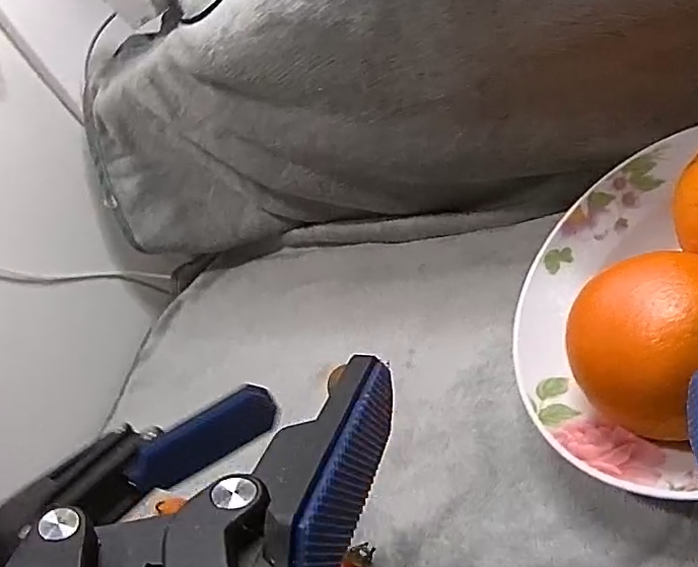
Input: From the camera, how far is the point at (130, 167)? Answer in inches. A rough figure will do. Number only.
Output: 21
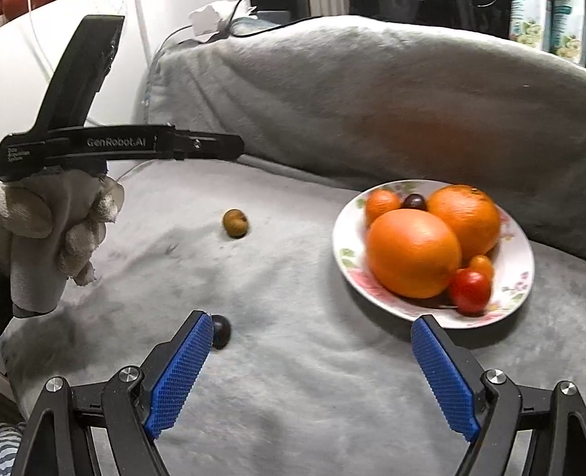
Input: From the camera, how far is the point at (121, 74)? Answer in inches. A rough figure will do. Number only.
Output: 16
